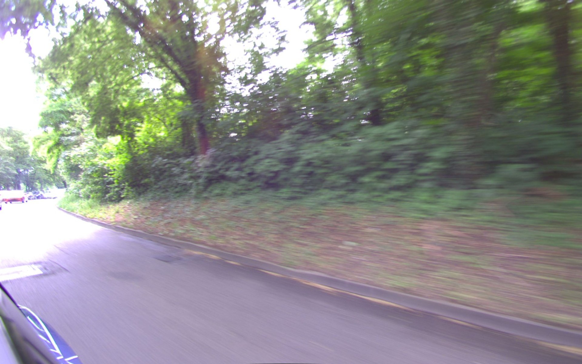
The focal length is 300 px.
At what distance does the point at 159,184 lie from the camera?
13.2 metres

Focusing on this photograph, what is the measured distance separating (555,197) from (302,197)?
4.93m

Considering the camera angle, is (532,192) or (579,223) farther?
(532,192)

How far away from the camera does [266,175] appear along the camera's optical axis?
859cm

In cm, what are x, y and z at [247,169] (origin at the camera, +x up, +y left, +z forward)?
(37, 125, 969)

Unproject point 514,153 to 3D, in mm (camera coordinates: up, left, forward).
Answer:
(481, -4119, 5472)

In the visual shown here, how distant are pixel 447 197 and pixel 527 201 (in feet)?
4.19

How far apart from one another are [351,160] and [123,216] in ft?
32.2

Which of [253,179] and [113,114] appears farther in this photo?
[113,114]

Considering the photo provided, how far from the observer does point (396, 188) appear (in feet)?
21.4

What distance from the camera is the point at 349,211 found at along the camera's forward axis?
6507 mm

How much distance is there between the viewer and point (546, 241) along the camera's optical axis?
4.08 metres

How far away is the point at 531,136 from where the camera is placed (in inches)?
227

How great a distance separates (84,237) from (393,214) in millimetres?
9040

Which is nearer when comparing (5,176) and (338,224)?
(338,224)

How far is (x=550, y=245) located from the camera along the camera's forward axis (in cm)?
396

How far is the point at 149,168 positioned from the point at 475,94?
44.9ft

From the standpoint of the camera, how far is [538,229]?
4352mm

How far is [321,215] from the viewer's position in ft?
22.2

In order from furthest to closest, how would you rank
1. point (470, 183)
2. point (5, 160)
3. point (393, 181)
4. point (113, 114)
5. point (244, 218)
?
point (5, 160) > point (113, 114) > point (244, 218) > point (393, 181) > point (470, 183)

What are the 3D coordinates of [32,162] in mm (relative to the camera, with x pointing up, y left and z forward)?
(3473, 50048, 59624)

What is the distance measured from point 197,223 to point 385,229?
5.45 metres

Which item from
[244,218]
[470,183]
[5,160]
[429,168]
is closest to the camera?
[470,183]
